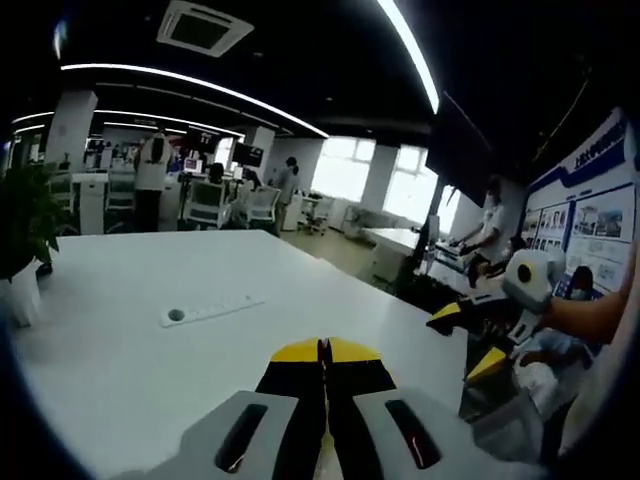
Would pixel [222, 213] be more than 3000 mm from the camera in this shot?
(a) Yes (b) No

b

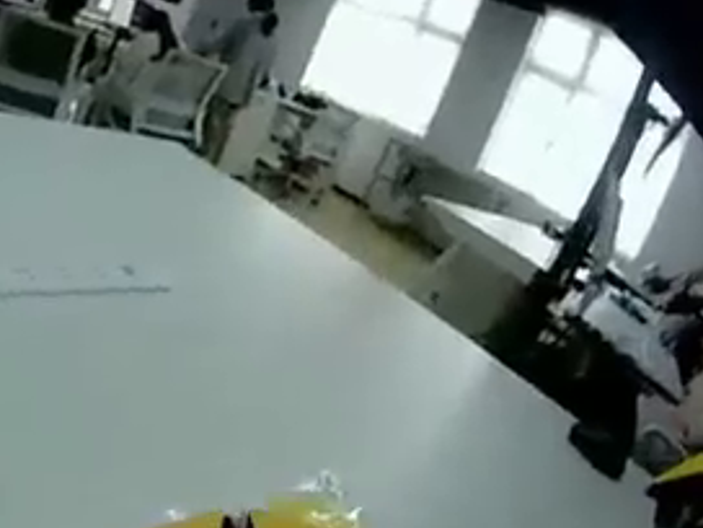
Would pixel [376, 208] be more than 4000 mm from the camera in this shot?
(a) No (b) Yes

b

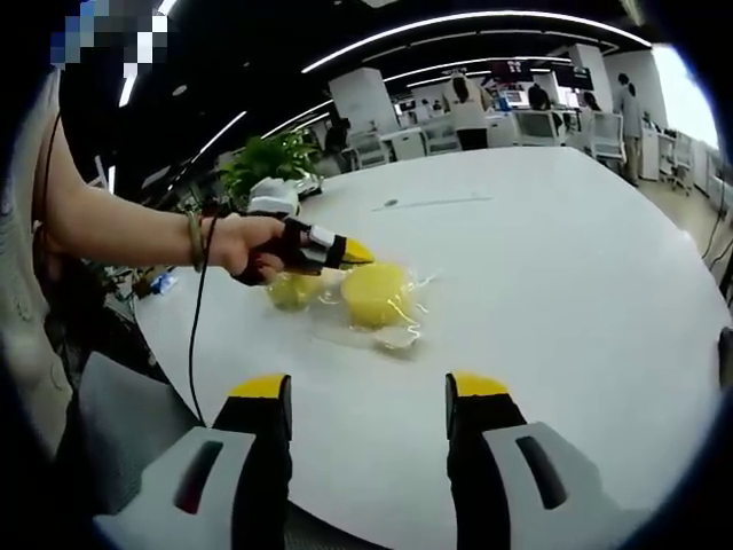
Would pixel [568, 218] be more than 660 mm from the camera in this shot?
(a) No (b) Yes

a

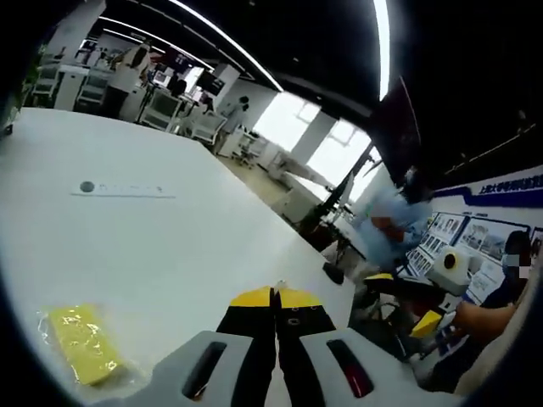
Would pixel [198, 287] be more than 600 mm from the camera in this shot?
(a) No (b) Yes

a

